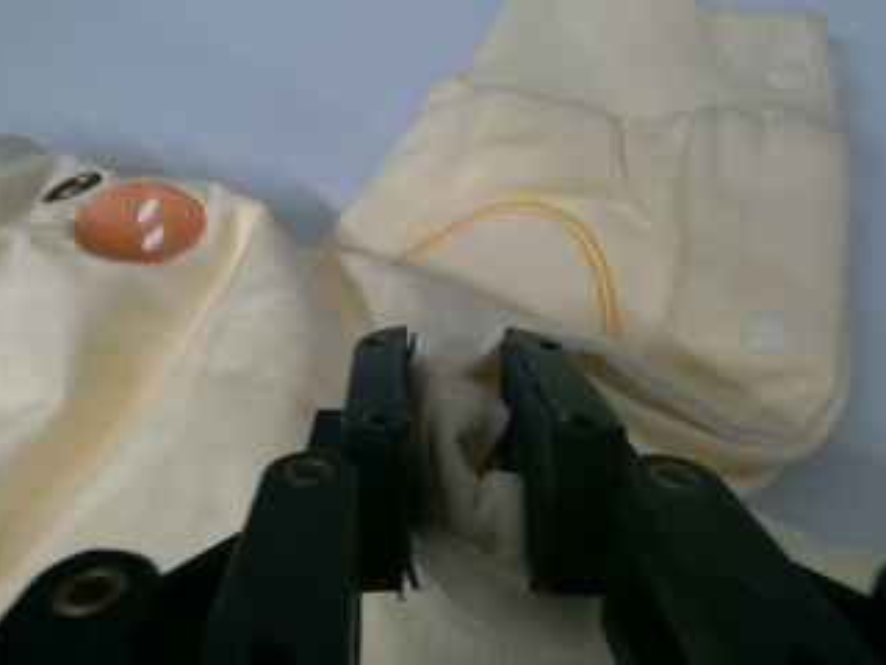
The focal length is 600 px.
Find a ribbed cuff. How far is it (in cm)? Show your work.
Position in the image: (638, 59)
Edge pixels: (481, 51), (832, 64)
Apparent size = √((832 - 481)² + (64 - 51)²) = 351 px
Physical size ≈ 8.8 cm
Distance = focal length × physical size / apparent size = 600 × 8.8 / 351 = 15.0 cm
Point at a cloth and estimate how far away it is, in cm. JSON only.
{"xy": [95, 322], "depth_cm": 13.9}
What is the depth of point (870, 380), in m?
0.120
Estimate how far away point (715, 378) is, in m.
0.107
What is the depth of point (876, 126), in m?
0.137
